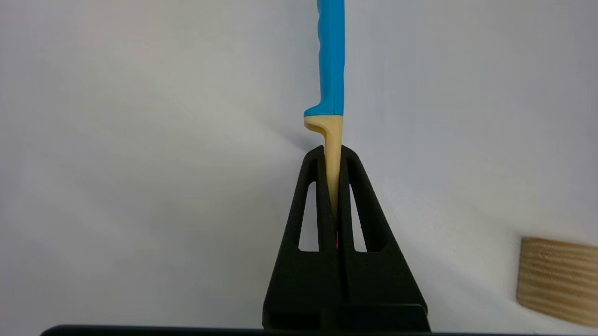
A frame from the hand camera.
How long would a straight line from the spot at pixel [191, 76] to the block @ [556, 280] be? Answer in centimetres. Just about 19.5cm.
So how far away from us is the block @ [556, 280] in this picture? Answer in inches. Roughly 5.2in.
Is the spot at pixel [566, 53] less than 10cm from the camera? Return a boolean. False
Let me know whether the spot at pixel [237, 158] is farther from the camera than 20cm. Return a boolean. False
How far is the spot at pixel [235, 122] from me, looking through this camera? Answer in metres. Close to 0.149m.
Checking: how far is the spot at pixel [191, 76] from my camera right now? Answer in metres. I'd estimate 0.152m.
